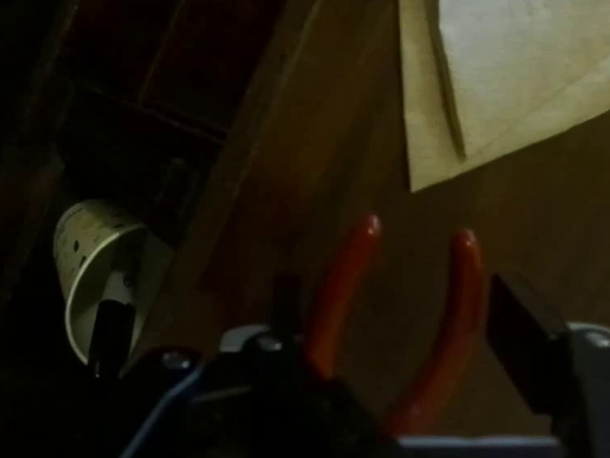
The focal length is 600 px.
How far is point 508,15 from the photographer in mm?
210

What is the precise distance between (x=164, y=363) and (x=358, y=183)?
4.14 inches

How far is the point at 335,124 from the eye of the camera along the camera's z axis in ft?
0.612

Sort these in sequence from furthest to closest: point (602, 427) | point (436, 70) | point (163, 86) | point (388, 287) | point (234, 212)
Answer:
point (163, 86) > point (388, 287) > point (436, 70) > point (234, 212) > point (602, 427)

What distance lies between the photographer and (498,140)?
0.745 feet

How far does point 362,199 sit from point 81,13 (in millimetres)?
250

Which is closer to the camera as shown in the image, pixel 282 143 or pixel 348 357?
pixel 282 143

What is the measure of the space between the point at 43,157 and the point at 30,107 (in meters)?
0.031

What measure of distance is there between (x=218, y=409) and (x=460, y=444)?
46mm

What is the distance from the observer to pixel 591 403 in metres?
0.096

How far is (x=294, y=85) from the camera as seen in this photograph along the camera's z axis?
0.174 m

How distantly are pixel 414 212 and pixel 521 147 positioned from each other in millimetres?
58

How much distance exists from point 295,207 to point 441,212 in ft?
0.219

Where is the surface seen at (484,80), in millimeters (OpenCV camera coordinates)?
(63, -52, 212)

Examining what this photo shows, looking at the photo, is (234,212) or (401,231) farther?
(401,231)

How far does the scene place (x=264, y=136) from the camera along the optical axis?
0.570 ft

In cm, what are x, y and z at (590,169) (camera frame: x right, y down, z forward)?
(12.9, -2.7, 27.3)

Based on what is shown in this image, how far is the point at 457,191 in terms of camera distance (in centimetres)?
22.8

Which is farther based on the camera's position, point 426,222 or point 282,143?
point 426,222

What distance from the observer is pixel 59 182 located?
380 mm

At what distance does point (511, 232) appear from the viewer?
10.07 inches

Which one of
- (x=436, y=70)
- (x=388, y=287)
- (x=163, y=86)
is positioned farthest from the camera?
(x=163, y=86)

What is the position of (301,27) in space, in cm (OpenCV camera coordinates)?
(-0.1, -5.7, 17.0)
